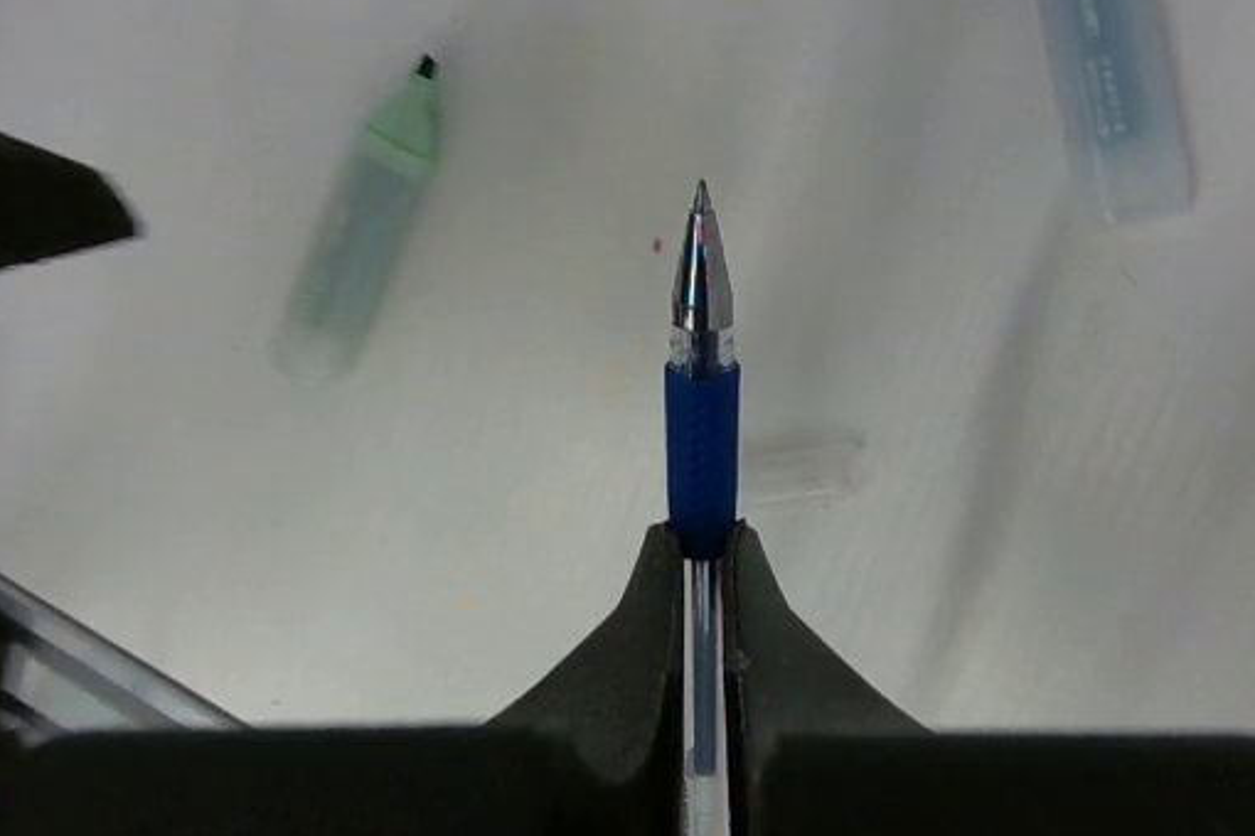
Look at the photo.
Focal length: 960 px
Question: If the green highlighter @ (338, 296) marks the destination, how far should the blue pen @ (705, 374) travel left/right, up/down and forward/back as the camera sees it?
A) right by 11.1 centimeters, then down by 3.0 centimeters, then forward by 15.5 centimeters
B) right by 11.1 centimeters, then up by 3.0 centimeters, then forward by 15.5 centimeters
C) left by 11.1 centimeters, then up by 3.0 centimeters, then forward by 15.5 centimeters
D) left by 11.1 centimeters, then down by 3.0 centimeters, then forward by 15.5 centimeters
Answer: C

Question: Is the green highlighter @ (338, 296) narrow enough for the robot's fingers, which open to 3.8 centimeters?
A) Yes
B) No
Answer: A

